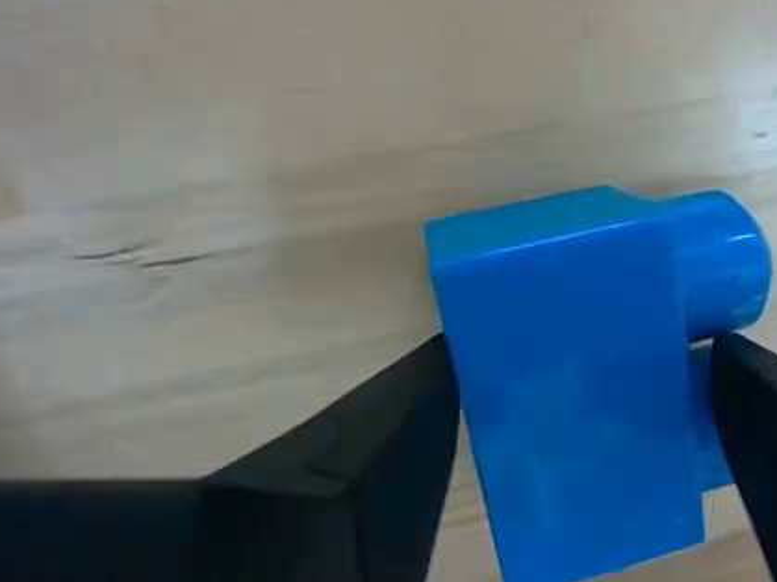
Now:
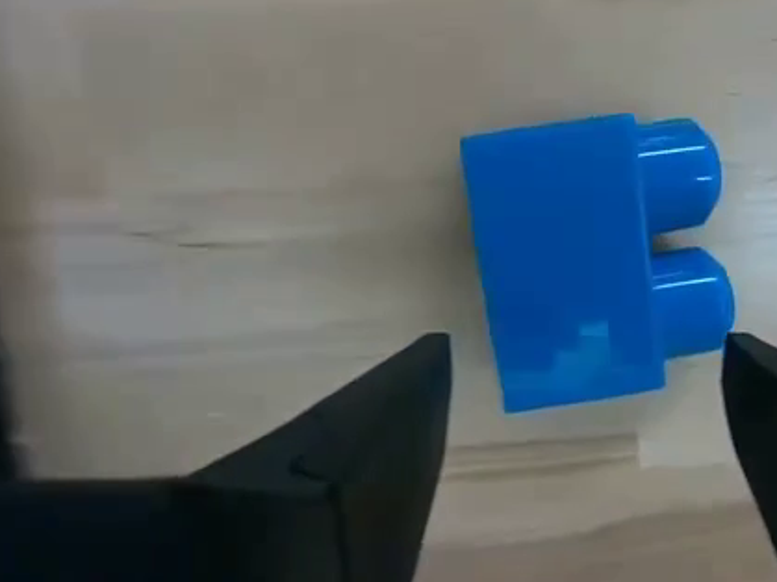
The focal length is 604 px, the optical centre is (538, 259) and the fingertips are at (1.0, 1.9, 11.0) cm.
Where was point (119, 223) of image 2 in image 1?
[62, 240]
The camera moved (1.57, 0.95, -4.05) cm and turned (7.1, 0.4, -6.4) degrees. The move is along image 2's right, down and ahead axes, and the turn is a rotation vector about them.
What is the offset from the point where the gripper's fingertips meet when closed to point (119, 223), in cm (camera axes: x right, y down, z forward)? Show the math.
In image 1: (62, 240)
Lens distortion: small
With the camera's turn undone = (62, 240) rotated by (-7.1, -0.4, 6.4) degrees = (57, 261)
Parallax in x = 57 − 119 = -62 px
Pixels from centre = 57 − 538 = -481 px
Depth = (focal length × move right − pixels from centre × move ahead) / parallax = (604 × 1.57 − (-481) × (-4.05)) / (-62) = (948.28 − 1948.05) / (-62) = -999.77 / (-62) = 16.1 cm
Right of the camera = (x − centre x) × depth / focal length = (119 − 538) × 16.1 / 604 = -11.2 cm
Down from the camera = (y − centre y) × depth / focal length = (223 − 259) × 16.1 / 604 = -1.0 cm
Offset = (right, down, depth) − fingertips = (-11.2, -1.0, 16.1) − (1.0, 1.9, 11.0) = (-12.2, -2.9, 5.1) cm
Would closing now pinch that exact spot? no
